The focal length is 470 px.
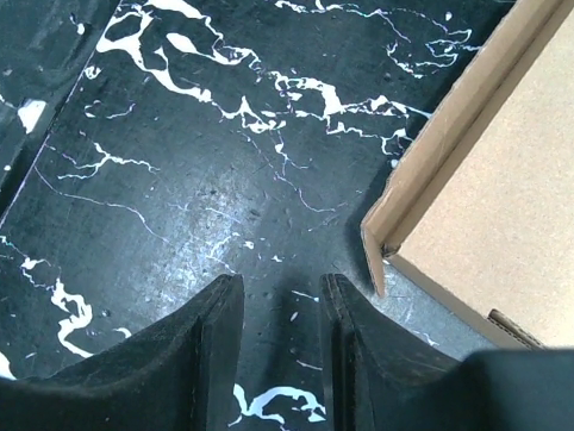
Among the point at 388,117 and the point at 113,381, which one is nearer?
the point at 113,381

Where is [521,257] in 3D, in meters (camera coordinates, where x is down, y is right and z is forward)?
(0.015, 0.085, 0.167)

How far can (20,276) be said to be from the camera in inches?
8.15

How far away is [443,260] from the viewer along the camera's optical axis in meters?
0.168

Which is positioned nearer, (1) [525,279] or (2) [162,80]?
(1) [525,279]

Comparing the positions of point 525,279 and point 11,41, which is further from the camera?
point 11,41

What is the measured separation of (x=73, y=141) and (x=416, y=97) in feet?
0.506

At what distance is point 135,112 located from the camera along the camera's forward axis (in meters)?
0.213

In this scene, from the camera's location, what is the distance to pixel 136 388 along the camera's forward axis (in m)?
0.062

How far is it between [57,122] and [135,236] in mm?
63

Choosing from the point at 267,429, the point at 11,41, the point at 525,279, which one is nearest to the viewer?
the point at 525,279

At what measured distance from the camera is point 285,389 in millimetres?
196

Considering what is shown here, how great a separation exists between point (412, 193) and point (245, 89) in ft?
0.285

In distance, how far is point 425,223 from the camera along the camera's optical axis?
0.559 ft

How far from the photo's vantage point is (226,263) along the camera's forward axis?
0.668 feet

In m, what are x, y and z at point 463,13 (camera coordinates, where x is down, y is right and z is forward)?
(-0.091, 0.080, 0.212)

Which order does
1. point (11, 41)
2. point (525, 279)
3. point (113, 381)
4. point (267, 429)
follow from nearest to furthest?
point (113, 381)
point (525, 279)
point (267, 429)
point (11, 41)

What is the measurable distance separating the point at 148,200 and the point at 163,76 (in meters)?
0.056

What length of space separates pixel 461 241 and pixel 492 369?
0.465ft

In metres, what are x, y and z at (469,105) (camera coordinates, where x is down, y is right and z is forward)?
(-0.046, 0.077, 0.196)

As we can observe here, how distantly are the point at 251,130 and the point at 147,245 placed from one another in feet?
0.224

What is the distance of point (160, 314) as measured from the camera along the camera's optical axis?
0.664 feet

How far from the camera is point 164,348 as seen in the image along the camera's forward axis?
8.7cm
